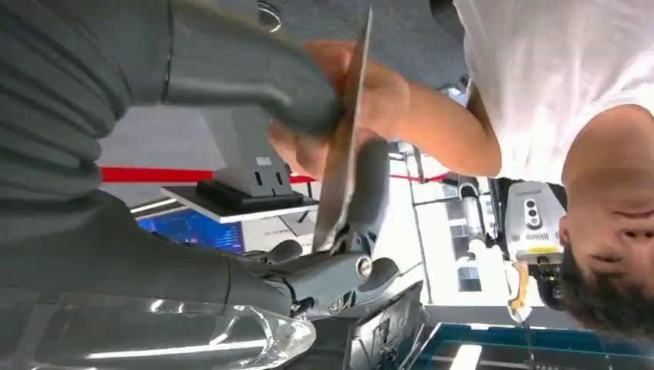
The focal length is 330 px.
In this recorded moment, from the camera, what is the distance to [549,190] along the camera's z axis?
146.0 centimetres

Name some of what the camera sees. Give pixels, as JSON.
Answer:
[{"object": "card", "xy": [343, 147]}]

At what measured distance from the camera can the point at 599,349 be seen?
9.314 feet

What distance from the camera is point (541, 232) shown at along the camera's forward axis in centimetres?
146.9
